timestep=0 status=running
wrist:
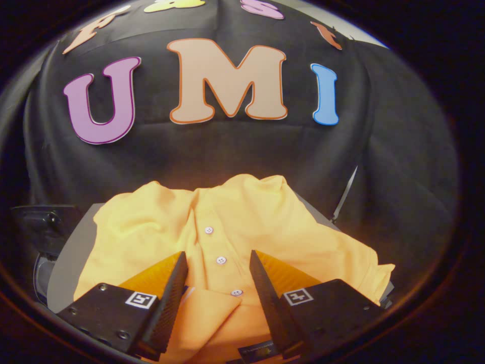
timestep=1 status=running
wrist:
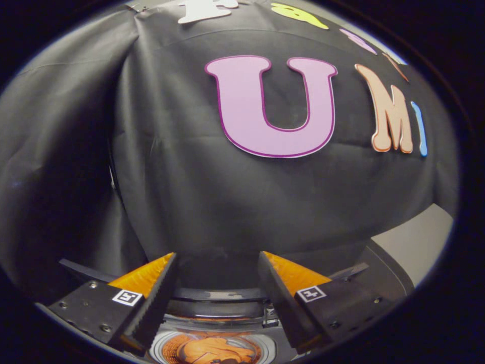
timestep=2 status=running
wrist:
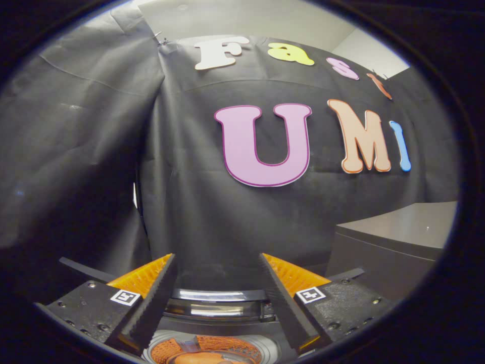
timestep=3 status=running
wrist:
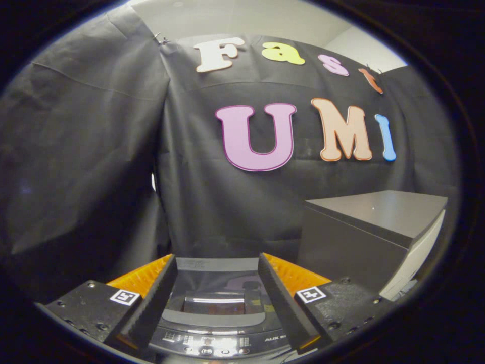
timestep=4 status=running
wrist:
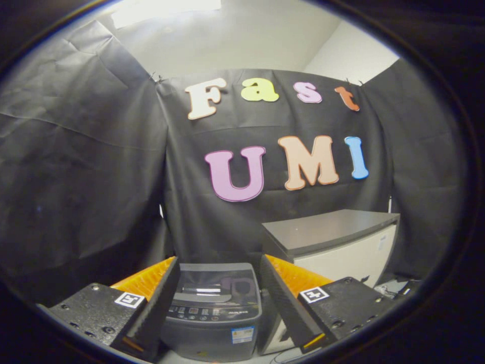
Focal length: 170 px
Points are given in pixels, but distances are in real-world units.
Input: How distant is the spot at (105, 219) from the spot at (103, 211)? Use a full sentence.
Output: The distance from the spot at (103, 211) to the spot at (105, 219) is 3 centimeters.
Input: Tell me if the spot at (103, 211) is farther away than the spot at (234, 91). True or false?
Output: False
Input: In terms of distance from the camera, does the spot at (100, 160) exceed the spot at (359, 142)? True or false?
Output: False
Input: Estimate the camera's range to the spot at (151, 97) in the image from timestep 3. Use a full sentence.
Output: The depth at the spot at (151, 97) in the image from timestep 3 is 42 centimeters.
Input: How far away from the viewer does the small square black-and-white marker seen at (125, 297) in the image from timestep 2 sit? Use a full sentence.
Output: The small square black-and-white marker seen at (125, 297) in the image from timestep 2 has a depth from the camera of 5 centimeters.
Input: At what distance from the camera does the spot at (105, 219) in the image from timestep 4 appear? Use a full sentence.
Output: The distance between the lens and the spot at (105, 219) in the image from timestep 4 is 37 centimeters.
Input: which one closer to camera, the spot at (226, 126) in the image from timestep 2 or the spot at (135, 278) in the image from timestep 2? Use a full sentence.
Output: Of the spot at (226, 126) in the image from timestep 2 and the spot at (135, 278) in the image from timestep 2, nearest the camera position is the spot at (135, 278) in the image from timestep 2.
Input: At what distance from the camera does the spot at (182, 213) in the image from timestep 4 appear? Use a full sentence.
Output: The camera sees the spot at (182, 213) in the image from timestep 4 at a depth of 68 centimeters.
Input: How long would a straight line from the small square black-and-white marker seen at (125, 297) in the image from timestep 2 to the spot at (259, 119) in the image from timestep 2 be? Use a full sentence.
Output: The small square black-and-white marker seen at (125, 297) in the image from timestep 2 and the spot at (259, 119) in the image from timestep 2 are 48 centimeters apart.
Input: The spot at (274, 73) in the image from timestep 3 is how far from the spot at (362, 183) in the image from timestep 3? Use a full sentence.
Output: The straight-line distance between the spot at (362, 183) in the image from timestep 3 and the spot at (274, 73) in the image from timestep 3 is 64 centimeters.
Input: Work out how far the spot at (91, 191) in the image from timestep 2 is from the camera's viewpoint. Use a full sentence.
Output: The spot at (91, 191) in the image from timestep 2 is at a depth of 24 centimeters.
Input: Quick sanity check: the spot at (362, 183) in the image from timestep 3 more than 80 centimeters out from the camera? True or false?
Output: False
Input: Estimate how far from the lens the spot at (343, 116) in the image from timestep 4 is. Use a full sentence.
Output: The estimated depth of the spot at (343, 116) in the image from timestep 4 from the camera is 73 centimeters.
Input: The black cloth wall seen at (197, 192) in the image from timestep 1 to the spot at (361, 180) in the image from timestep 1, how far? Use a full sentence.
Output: A string stretched from the black cloth wall seen at (197, 192) in the image from timestep 1 to the spot at (361, 180) in the image from timestep 1 would measure 41 centimeters.
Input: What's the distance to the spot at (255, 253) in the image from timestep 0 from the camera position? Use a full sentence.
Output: Looking through the camera, the spot at (255, 253) in the image from timestep 0 is about 13 centimeters away.
